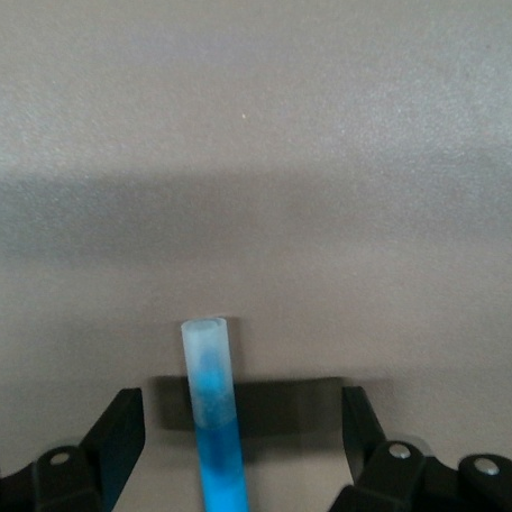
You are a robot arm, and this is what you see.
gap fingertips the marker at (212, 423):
1.9 centimeters
